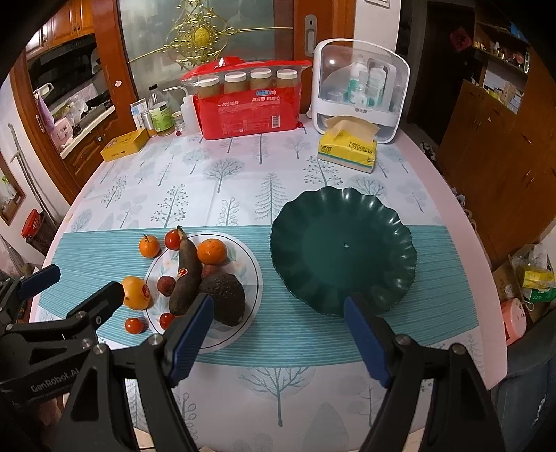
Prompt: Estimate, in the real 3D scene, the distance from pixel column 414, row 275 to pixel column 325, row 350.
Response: approximately 17.3 cm

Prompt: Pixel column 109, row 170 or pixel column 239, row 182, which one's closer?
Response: pixel column 239, row 182

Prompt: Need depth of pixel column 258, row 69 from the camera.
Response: approximately 40.7 cm

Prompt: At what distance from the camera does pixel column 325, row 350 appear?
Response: approximately 24.8 cm

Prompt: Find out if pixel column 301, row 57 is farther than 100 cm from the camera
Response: no

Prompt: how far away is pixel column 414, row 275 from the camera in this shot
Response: approximately 27.2 cm

